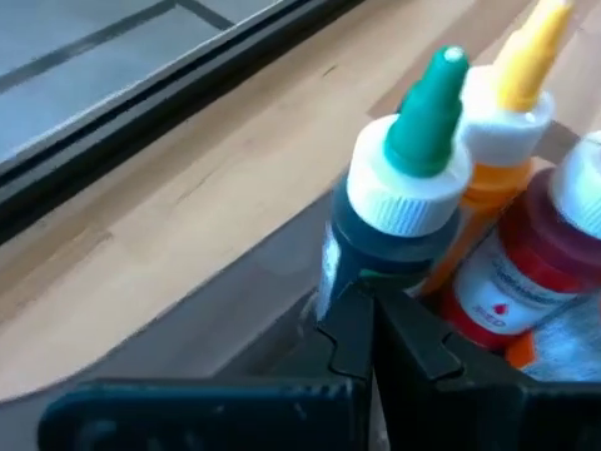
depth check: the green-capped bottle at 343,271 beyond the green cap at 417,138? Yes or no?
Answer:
yes
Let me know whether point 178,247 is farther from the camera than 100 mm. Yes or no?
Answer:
yes
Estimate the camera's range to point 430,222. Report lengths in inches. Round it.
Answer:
about 4 in
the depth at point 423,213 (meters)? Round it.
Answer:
about 0.09 m
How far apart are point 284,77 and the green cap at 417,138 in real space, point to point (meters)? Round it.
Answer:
about 0.18 m
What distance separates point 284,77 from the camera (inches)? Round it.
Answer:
about 10 in
